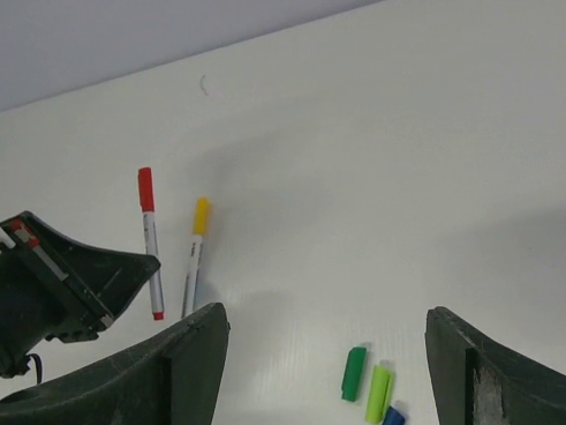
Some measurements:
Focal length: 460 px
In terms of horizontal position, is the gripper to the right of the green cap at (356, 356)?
no
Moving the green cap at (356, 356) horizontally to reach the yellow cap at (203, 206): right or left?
left
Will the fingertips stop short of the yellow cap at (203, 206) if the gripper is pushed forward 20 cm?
yes
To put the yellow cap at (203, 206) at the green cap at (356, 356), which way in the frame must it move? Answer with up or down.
down
